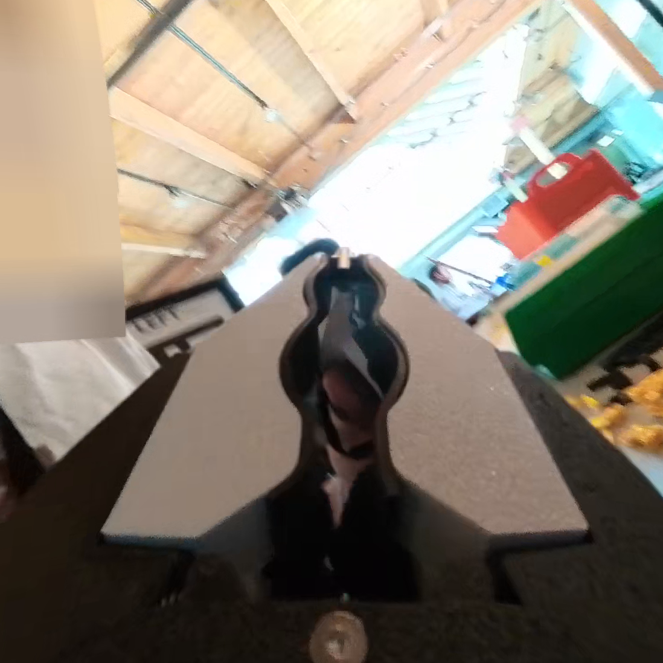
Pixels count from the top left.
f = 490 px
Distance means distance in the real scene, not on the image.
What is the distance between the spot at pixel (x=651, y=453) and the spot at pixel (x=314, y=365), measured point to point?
Roughly 277 mm in a straight line.
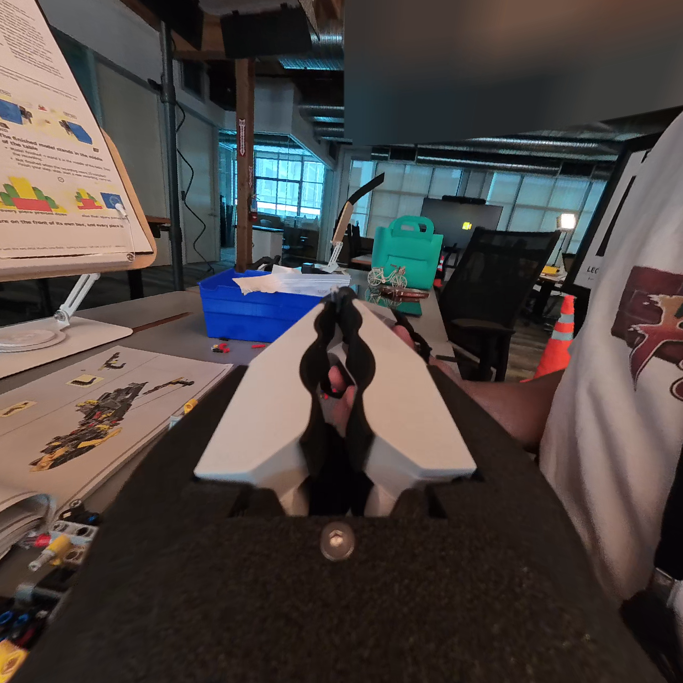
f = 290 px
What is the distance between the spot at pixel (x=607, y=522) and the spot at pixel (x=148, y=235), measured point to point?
Roughly 677 mm in a straight line.
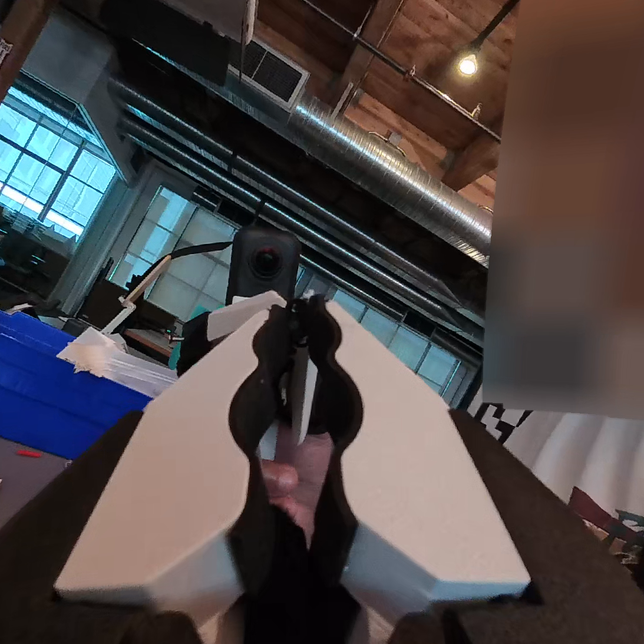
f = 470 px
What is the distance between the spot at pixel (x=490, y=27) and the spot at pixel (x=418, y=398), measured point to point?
Roughly 3788 mm in a straight line.
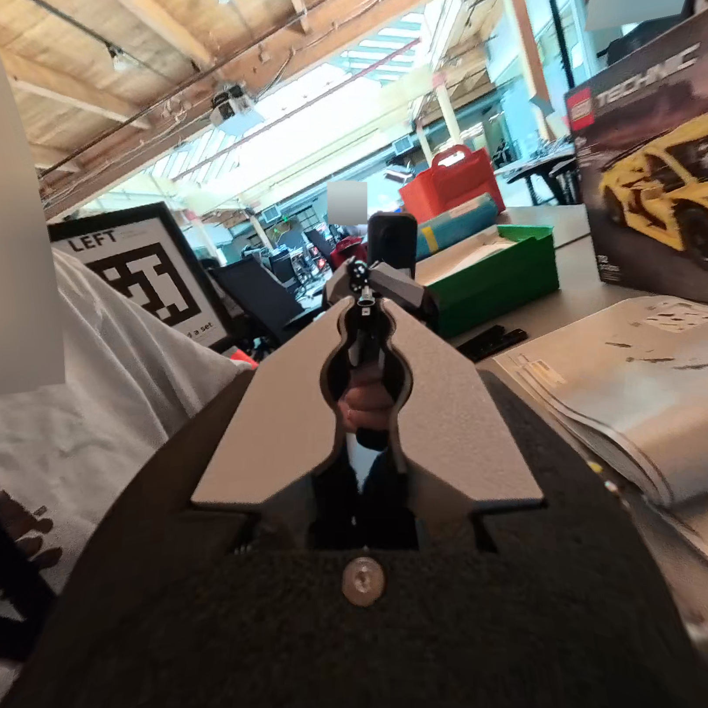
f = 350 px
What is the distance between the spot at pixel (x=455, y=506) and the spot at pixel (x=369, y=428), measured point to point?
Roughly 221 mm in a straight line.
